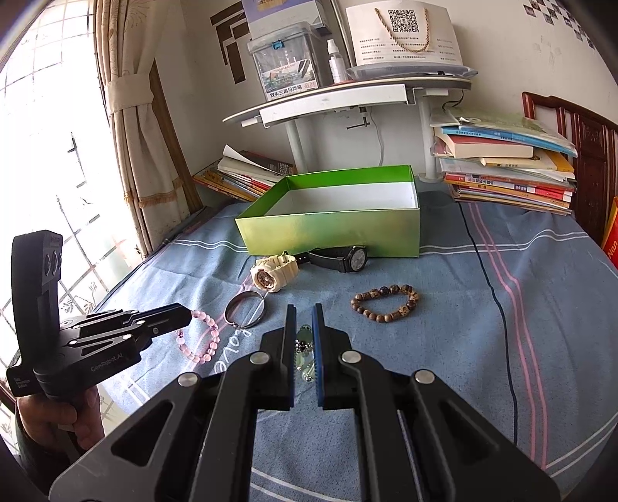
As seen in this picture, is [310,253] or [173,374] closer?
[173,374]

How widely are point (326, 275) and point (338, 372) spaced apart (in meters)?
0.244

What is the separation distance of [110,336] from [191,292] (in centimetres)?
24.7

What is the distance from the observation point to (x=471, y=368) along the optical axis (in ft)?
0.497

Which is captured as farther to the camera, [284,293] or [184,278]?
[184,278]

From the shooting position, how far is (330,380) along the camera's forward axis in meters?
0.068

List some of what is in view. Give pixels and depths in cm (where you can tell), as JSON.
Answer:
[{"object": "black watch", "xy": [342, 260], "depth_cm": 29.5}, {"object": "blue striped bedspread", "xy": [444, 367], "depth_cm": 16.5}, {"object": "brown bead bracelet", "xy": [384, 303]}, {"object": "cream watch", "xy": [272, 272], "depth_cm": 29.1}, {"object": "pink bead bracelet", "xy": [201, 342]}, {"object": "silver bangle", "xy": [246, 311]}]

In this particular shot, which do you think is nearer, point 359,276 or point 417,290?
point 417,290

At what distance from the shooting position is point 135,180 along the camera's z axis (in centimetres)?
44.1

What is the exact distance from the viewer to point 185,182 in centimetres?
59.6

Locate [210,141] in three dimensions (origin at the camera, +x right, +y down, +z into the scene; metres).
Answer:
(-0.315, -0.363, 0.690)

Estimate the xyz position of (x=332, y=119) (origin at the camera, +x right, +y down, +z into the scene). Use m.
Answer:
(0.074, -0.359, 0.577)

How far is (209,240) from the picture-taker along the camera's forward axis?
503 mm

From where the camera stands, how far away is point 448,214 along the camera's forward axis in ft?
1.170

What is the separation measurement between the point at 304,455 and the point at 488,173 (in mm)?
468

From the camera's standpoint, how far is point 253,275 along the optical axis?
0.305 metres

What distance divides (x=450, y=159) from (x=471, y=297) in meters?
0.270

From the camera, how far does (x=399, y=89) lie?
0.264 m
